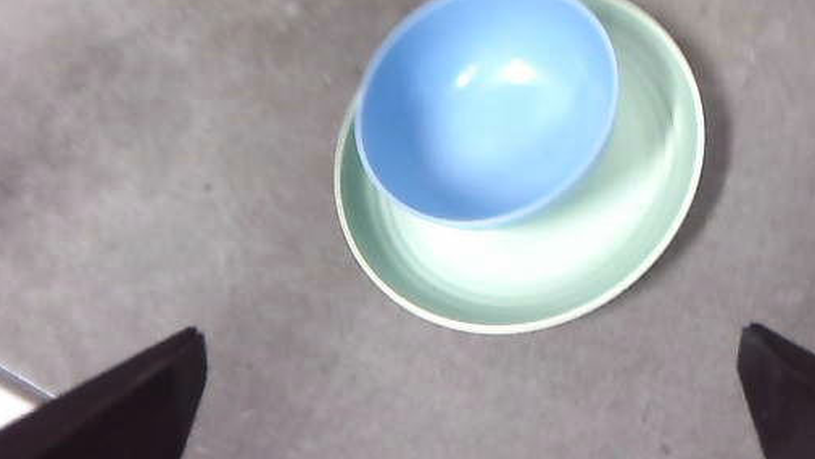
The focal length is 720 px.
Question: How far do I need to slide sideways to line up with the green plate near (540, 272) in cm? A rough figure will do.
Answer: Right: 4 centimetres

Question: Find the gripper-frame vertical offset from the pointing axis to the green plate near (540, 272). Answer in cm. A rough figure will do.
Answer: Down: 11 centimetres

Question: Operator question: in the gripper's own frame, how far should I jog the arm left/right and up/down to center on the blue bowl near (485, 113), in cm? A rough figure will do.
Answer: Right: 1 centimetre, down: 5 centimetres

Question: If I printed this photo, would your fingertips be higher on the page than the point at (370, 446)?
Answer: Yes

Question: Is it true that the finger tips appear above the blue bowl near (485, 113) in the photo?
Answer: No

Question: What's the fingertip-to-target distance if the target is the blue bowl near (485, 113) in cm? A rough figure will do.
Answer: 31 centimetres

